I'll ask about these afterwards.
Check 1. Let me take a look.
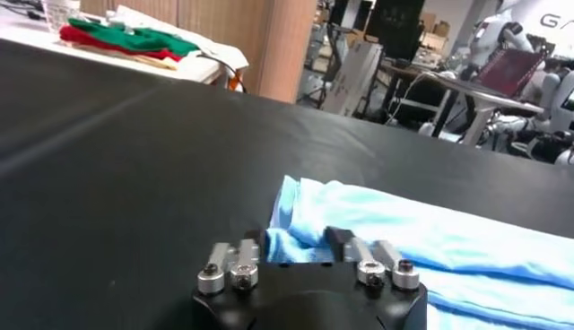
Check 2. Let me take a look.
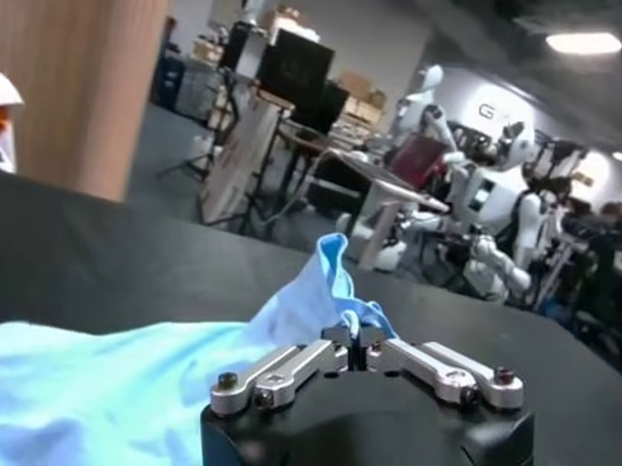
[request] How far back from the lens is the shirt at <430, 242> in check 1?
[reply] Looks like 9.9in.
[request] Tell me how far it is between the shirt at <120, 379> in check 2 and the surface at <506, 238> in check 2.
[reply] Roughly 76.9in in a straight line.
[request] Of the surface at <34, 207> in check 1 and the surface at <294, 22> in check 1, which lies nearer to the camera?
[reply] It's the surface at <34, 207> in check 1.
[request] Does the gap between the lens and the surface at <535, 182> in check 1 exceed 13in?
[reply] Yes.
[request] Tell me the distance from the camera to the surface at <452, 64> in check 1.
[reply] Approximately 112.6in.
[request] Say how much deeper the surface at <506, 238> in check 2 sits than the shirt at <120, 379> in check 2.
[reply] Approximately 64.9in.
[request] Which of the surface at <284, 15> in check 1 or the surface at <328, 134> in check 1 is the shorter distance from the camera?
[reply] The surface at <328, 134> in check 1, it seems.
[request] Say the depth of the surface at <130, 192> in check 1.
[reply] Close to 9.6in.
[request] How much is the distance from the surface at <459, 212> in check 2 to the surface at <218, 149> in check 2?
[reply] 84.2in or so.
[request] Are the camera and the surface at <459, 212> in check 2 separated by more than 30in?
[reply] Yes.
